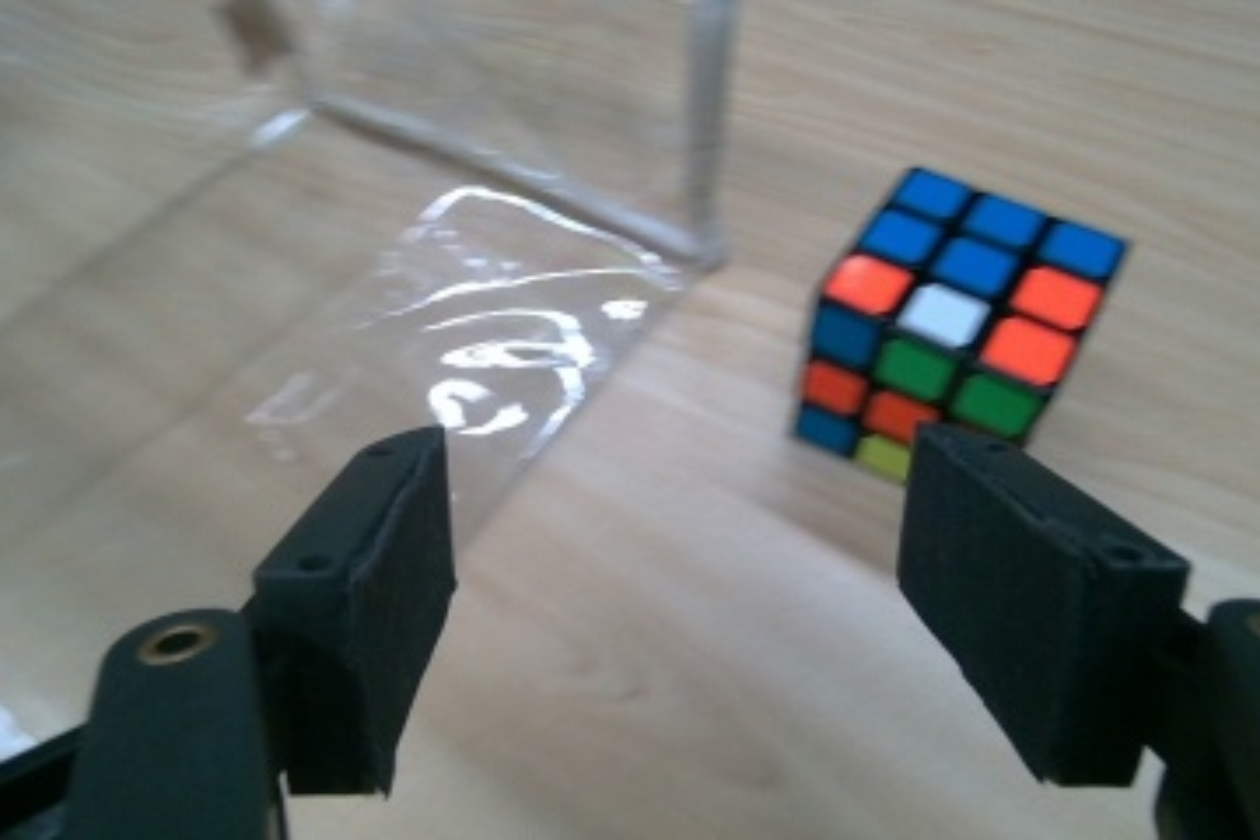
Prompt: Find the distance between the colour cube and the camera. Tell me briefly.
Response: Around 17.7 centimetres.

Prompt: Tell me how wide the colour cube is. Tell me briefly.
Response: Approximately 5.4 centimetres.

